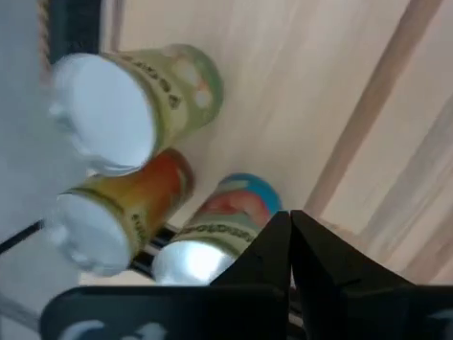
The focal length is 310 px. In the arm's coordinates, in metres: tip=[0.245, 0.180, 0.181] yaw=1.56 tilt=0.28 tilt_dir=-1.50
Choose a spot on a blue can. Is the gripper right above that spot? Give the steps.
Blue can: pixel (208, 249)
Where the gripper would land: (323, 129)
Gap right in the picture ≈ -0.057 m
Gap up in the picture ≈ -0.056 m
Picture right, in the arm's axes = (cos(yaw), sin(yaw)) = (cos(1.56), sin(1.56)) = (0.011, 1.000)
Picture up, in the arm's axes = (-sin(yaw), cos(yaw)) = (-1.000, 0.011)
Move = gap right · picture right + gap up · picture up = -0.057 · (0.011, 1.000) + (-0.056) · (-1.000, 0.011) = (0.055, -0.058) m
New position = tip + move = (0.245, 0.180) + (0.055, -0.058) = (0.300, 0.122) m
Distance to move = √(0.055² + (-0.058)²) = 0.080 m
Lined up (within 0.02 m)? 0.080 ≥ 0.02, so no
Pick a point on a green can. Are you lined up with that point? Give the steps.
Green can: pixel (131, 104)
Where the gripper would land: (323, 129)
Gap right in the picture ≈ -0.090 m
Gap up in the picture ≈ 0.032 m
Picture right, in the arm's axes = (cos(yaw), sin(yaw)) = (cos(1.56), sin(1.56)) = (0.011, 1.000)
Picture up, in the arm's axes = (-sin(yaw), cos(yaw)) = (-1.000, 0.011)
Move = gap right · picture right + gap up · picture up = -0.090 · (0.011, 1.000) + 0.032 · (-1.000, 0.011) = (-0.033, -0.090) m
New position = tip + move = (0.245, 0.180) + (-0.033, -0.090) = (0.212, 0.090) m
Distance to move = √((-0.033)² + (-0.090)²) = 0.096 m
Lined up (within 0.02 m)? 0.096 ≥ 0.02, so no
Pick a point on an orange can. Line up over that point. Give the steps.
Orange can: pixel (122, 220)
Where the gripper would land: (323, 129)
Gap right in the picture ≈ -0.118 m
Gap up in the picture ≈ -0.044 m
Picture right, in the arm's axes = (cos(yaw), sin(yaw)) = (cos(1.56), sin(1.56)) = (0.011, 1.000)
Picture up, in the arm's axes = (-sin(yaw), cos(yaw)) = (-1.000, 0.011)
Move = gap right · picture right + gap up · picture up = -0.118 · (0.011, 1.000) + (-0.044) · (-1.000, 0.011) = (0.043, -0.118) m
New position = tip + move = (0.245, 0.180) + (0.043, -0.118) = (0.288, 0.062) m
Distance to move = √(0.043² + (-0.118)²) = 0.126 m
Lined up before the move (within 0.02 m)? 0.126 ≥ 0.02, so no
